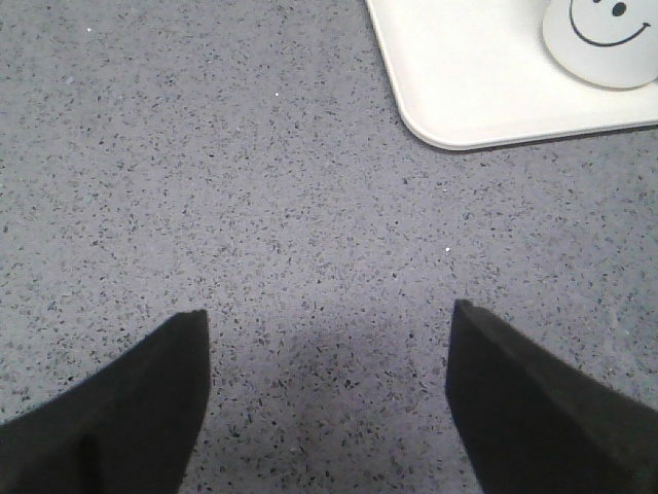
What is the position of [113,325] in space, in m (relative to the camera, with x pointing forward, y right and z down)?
(0.249, -0.106, 0.050)

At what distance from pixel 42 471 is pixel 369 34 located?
13.08 inches

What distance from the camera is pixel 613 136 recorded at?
319mm

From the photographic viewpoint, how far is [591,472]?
0.219ft

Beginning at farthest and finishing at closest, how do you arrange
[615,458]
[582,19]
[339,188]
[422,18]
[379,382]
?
[422,18]
[582,19]
[339,188]
[379,382]
[615,458]

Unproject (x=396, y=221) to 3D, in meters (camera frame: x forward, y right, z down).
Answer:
(0.283, 0.037, -0.001)

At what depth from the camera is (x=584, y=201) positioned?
29.6cm

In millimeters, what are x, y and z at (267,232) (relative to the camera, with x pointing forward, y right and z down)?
(276, -34, 4)

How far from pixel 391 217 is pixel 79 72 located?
21.3cm

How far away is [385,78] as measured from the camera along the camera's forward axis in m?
0.329

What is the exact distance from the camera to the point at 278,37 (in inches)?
13.37

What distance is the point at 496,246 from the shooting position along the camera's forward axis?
11.01 inches

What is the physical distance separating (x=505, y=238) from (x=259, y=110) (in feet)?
0.538

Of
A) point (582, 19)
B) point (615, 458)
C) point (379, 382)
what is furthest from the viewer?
point (582, 19)

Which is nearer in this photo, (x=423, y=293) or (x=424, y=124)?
(x=423, y=293)

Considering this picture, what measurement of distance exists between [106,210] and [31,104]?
90 millimetres

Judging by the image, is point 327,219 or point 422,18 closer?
point 327,219

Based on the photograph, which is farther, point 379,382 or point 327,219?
point 327,219

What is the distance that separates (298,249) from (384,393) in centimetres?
8.5

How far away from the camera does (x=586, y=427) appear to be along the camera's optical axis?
6.9 cm

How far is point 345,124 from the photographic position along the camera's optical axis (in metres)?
0.311

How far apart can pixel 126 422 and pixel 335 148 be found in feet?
0.784

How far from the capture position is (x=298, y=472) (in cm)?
22.5
